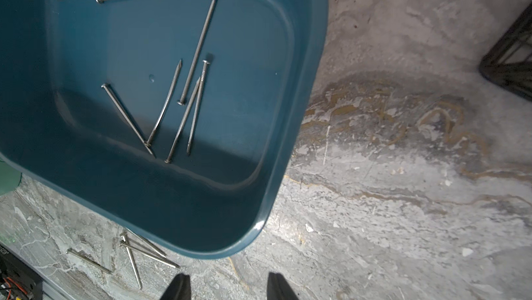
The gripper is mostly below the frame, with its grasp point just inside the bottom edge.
Left or right: which way must the jaws travel to line up with the nail at (x=211, y=8)? Left
